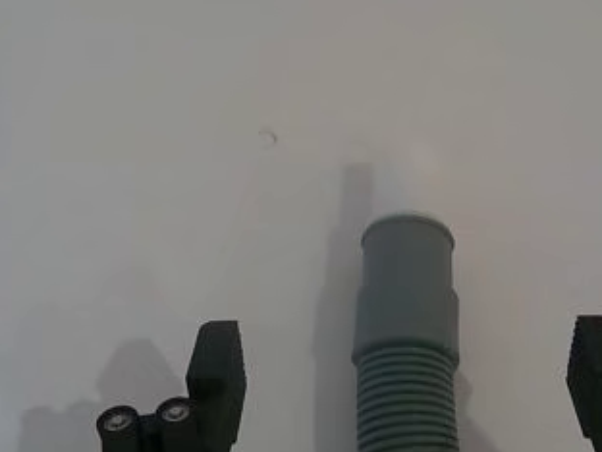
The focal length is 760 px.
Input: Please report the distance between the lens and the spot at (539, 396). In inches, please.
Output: Close to 7.7 in.
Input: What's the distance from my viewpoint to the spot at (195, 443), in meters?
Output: Around 0.142 m.
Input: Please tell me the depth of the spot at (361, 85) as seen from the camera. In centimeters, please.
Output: I'd say 24.3 cm.
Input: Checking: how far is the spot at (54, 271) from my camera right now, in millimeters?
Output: 213 mm from the camera.
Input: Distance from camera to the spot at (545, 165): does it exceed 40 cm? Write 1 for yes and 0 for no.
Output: 0
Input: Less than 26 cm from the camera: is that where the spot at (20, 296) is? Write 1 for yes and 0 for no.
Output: 1
